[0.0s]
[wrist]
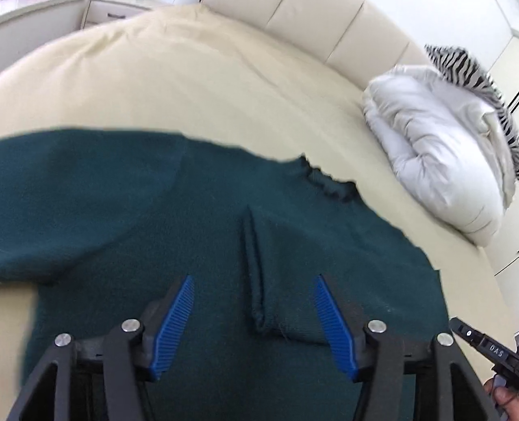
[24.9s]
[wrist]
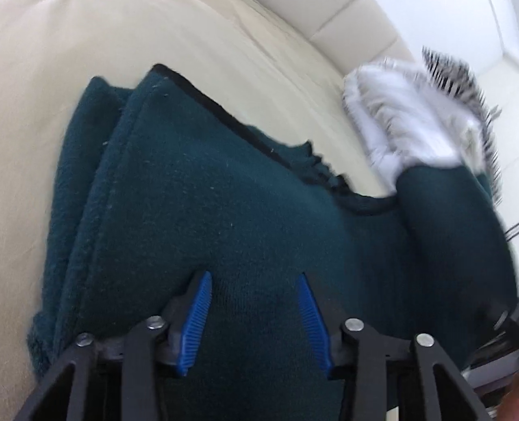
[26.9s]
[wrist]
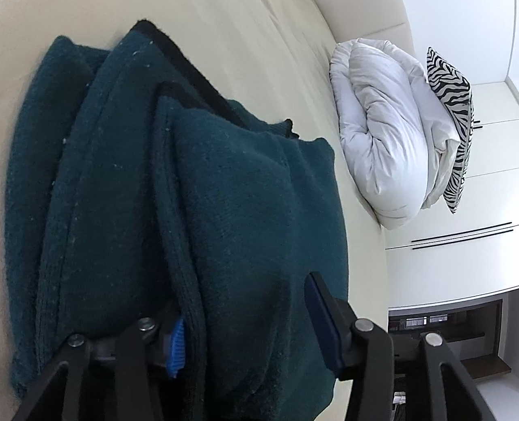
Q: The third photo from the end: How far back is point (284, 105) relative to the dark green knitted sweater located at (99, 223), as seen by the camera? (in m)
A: 0.302 m
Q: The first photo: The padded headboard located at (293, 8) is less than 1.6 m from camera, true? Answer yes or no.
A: yes
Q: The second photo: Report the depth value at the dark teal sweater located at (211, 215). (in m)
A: 0.129 m
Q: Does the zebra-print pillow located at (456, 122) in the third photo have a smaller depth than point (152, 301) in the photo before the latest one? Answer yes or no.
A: no
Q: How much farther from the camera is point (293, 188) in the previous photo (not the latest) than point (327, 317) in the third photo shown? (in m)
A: 0.106 m
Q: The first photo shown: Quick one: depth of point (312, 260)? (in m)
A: 0.204 m
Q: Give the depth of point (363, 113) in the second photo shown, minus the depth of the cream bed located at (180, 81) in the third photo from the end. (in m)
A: 0.435 m
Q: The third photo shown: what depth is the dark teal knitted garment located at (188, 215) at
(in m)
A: 0.102 m
